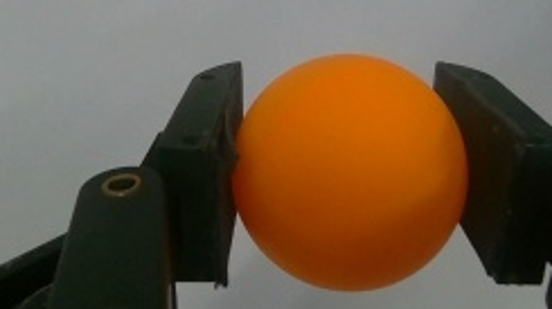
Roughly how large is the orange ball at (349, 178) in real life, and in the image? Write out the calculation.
True size ~ 4.3 cm
Edges: (349, 55), (349, 289)
Size in pixels = 289 - 55 = 234 px
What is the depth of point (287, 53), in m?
0.209
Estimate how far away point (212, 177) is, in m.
0.078
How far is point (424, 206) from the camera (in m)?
0.082
